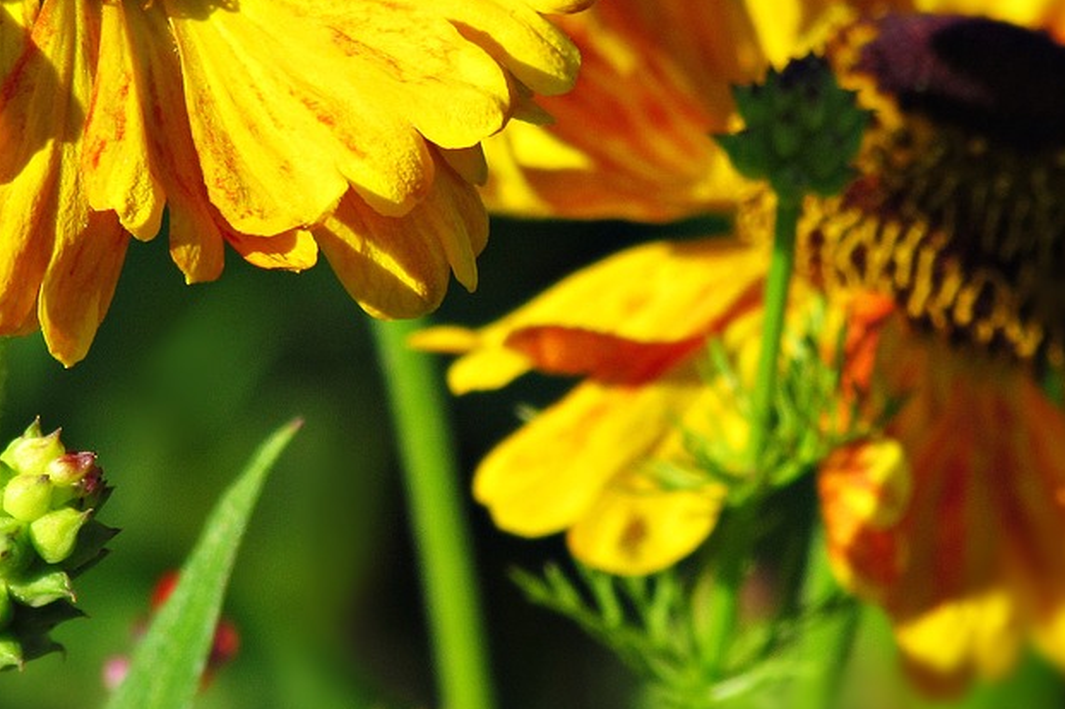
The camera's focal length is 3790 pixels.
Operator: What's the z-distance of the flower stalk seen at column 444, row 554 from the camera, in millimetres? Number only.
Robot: 174
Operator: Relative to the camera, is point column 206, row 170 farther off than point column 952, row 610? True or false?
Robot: False.
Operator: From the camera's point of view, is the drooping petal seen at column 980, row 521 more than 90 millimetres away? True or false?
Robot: True.
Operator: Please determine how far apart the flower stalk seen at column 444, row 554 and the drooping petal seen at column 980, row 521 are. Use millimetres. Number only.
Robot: 27
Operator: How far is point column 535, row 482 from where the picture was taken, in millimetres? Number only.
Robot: 173
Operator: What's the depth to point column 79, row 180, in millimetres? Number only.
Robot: 155
